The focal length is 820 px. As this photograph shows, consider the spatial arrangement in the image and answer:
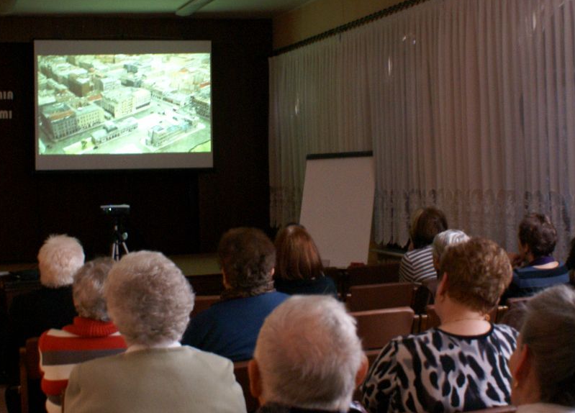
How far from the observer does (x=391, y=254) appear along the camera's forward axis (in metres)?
7.58

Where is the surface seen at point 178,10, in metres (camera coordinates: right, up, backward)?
(-1.23, 2.20, -9.25)

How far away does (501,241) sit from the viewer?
5971mm

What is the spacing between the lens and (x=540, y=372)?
1568 millimetres

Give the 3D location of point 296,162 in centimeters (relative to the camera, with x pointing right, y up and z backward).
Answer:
(10, 50, -933)

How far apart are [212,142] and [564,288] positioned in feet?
26.5

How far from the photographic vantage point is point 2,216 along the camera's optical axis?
382 inches

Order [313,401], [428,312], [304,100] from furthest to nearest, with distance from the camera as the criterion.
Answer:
1. [304,100]
2. [428,312]
3. [313,401]

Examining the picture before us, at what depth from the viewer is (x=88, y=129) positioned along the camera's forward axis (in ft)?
30.2

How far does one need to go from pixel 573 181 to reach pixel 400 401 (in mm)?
3600

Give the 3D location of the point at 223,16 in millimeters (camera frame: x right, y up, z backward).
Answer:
(-775, 2288, -9972)

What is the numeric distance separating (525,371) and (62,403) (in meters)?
1.64

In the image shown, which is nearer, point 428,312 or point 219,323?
point 219,323

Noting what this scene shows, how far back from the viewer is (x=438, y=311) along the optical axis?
2386 millimetres

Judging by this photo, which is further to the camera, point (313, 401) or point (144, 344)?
point (144, 344)

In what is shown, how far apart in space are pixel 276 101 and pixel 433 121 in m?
3.19

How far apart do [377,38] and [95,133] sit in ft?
11.4

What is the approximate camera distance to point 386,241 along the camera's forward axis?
7493 mm

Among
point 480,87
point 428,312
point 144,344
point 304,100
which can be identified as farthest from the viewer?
point 304,100

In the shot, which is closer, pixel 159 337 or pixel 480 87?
pixel 159 337

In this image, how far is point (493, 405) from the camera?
2175 millimetres

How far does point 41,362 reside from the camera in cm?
286

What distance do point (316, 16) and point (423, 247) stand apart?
15.1ft
